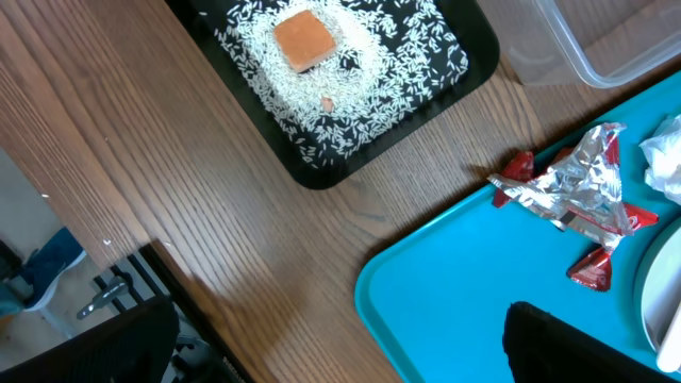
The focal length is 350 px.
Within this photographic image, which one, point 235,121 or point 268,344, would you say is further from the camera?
point 268,344

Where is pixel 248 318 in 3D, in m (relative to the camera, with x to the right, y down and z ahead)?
(-0.093, 0.126, 0.343)

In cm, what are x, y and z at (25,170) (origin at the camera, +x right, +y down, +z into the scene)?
(-29.6, -2.0, 32.0)

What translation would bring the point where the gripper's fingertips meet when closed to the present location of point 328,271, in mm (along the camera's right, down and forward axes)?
(-12, 43, 238)

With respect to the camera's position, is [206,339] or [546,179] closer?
[546,179]

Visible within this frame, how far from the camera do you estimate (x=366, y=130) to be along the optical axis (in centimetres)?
30.5

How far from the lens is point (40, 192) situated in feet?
1.06

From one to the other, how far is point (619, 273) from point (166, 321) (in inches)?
15.43

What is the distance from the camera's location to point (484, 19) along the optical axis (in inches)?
9.90

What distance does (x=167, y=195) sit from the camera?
322 millimetres

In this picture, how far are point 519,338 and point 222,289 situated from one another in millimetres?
303

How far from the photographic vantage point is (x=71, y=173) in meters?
0.32

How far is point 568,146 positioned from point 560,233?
0.268ft

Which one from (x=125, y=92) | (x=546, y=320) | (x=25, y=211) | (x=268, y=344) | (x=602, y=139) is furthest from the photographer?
(x=25, y=211)

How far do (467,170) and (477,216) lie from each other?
4.3 cm

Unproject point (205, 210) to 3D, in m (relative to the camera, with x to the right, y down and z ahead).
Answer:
(-0.127, 0.016, 0.324)

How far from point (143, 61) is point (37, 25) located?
0.307 ft

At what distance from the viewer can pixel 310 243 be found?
32.8 centimetres

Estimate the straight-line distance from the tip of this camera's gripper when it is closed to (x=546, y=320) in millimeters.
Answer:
51

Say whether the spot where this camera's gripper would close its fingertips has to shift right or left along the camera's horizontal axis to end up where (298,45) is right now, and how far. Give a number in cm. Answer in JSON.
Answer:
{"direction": "left", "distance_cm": 3.3}

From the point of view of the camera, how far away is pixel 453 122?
30.6 cm

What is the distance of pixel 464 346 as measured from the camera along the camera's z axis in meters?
0.34

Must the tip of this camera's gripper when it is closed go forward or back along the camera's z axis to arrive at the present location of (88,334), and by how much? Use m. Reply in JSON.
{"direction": "back", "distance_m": 0.026}

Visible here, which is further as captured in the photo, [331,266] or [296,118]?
[331,266]

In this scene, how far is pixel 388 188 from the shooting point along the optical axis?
0.32 meters

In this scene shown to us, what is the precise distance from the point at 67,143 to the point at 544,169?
0.42m

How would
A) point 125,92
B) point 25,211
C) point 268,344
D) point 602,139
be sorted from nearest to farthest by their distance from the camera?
point 602,139 < point 125,92 < point 268,344 < point 25,211
